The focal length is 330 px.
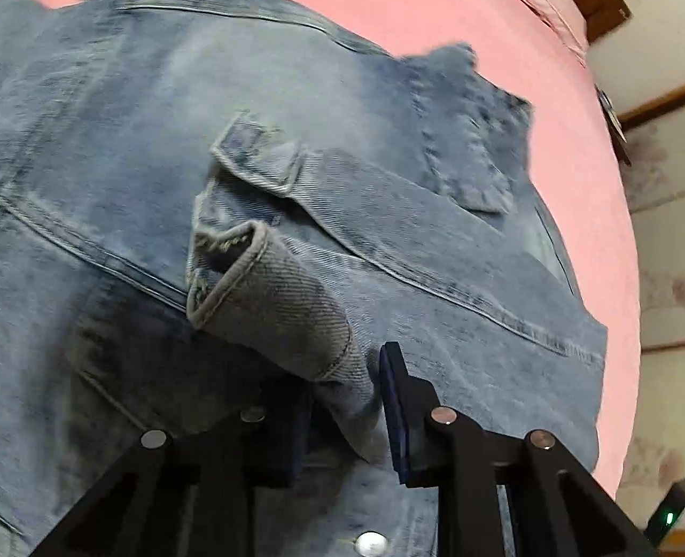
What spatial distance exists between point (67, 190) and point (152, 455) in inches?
4.20

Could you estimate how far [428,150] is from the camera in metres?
0.20

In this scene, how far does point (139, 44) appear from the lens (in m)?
0.13

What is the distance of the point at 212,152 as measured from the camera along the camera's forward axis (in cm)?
12.6

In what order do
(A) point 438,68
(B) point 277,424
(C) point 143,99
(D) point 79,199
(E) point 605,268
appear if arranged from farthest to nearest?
(E) point 605,268, (A) point 438,68, (C) point 143,99, (D) point 79,199, (B) point 277,424

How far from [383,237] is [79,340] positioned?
137 mm

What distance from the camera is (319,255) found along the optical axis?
5.40 inches

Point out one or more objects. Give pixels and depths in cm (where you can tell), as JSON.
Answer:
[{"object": "sleeve", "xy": [286, 303]}, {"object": "metal snap button", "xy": [371, 543]}, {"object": "denim jacket", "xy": [93, 164], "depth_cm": 10.3}]

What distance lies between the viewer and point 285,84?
161mm

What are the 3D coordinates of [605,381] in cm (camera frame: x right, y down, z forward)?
(37.2, 15.0, 34.2)

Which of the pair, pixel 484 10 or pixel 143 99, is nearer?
pixel 143 99

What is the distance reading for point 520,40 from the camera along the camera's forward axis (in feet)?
1.62

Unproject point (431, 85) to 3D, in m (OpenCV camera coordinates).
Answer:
(0.068, -0.147, 0.215)

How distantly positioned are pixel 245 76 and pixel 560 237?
1.109 ft

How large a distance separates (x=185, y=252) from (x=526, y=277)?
20.9cm

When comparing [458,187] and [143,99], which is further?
[458,187]

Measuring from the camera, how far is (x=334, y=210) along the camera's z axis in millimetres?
144

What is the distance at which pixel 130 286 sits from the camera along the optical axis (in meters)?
0.10
